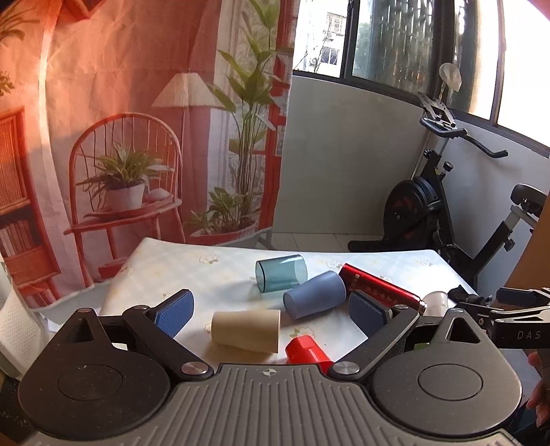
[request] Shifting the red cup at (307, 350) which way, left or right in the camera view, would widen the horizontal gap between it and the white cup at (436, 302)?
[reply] left
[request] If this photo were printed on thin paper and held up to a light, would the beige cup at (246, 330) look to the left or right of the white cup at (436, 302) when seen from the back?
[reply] right
